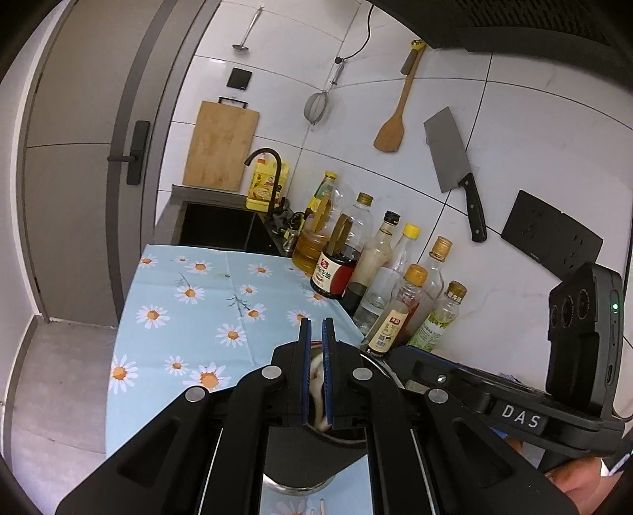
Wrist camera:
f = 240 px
Operator: How far back from the lens is the cloth @ (190, 301)? Tell me briefly.
Robot: I'd estimate 41.2 centimeters.
Operator: What depth would a depth sensor at the camera report for the sink @ (221, 229)? Tell me briefly.
Robot: I'd estimate 97.0 centimeters.
Operator: Tell me the distance from the viewpoint to the holder @ (300, 464). Tell me briefly.
Robot: About 14.7 centimeters.
Operator: Distance of the surface at (361, 73) from the lens? Tell me briefly.
Robot: About 66.2 centimeters.
Operator: Which sits further from the lens, the surface at (283, 460) or the surface at (491, 190)? Tell me briefly.
Robot: The surface at (491, 190) is more distant.
Operator: What's the z-distance of the surface at (303, 297) from the camera? Tell me briefly.
Robot: Around 55.7 centimeters.
Operator: From this vantage point, how far off is the surface at (324, 315)? Tell me briefly.
Robot: 52.3 centimeters, roughly.
Operator: The surface at (518, 261) and the surface at (300, 410): which one is nearer to the camera? Tell me briefly.
Robot: I'd say the surface at (300, 410).
